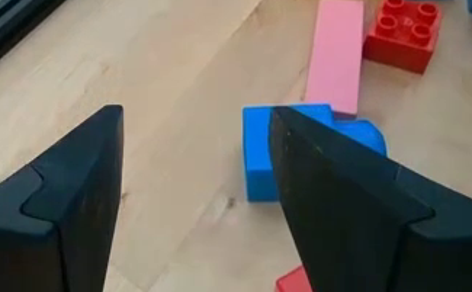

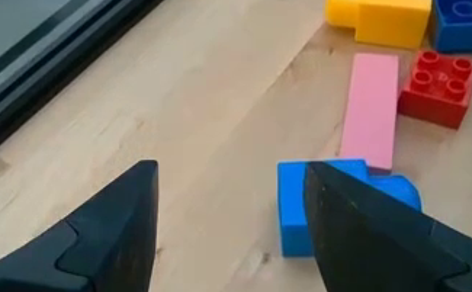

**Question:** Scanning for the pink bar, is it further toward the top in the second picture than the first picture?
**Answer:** no

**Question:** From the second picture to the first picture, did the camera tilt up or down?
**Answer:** down

